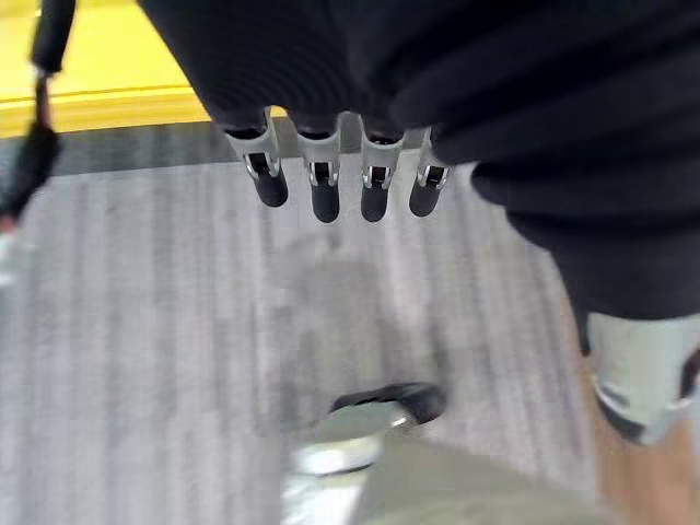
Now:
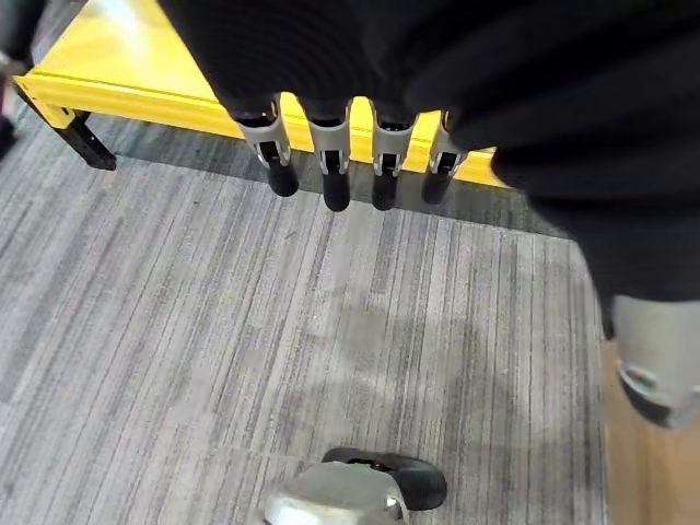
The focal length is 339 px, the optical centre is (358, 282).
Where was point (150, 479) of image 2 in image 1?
[177, 488]
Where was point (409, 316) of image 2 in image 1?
[371, 262]
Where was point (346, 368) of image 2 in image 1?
[327, 326]
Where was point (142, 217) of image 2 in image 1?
[56, 241]
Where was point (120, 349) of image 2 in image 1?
[94, 383]
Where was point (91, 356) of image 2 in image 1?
[65, 400]
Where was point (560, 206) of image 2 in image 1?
on the gripper
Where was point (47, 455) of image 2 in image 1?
[64, 505]
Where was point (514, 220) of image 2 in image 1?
hidden
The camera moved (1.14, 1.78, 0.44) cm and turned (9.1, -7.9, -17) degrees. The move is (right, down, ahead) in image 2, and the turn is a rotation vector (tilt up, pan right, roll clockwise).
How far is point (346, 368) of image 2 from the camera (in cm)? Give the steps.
In image 1: (327, 326)
Lens distortion: small
With the camera's turn undone = (327, 326) rotated by (-9.1, 7.9, 17) degrees = (353, 377)
Parallax in y = 377 - 368 = 9 px, too small to triangulate
Estimated depth ≈ 56.3 cm
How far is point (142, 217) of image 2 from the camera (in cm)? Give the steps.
In image 1: (56, 241)
Lens distortion: small
With the camera's turn undone = (56, 241) rotated by (-9.1, 7.9, 17) degrees = (150, 226)
Parallax in y = 226 - 217 = 9 px, too small to triangulate
Estimated depth ≈ 64.4 cm
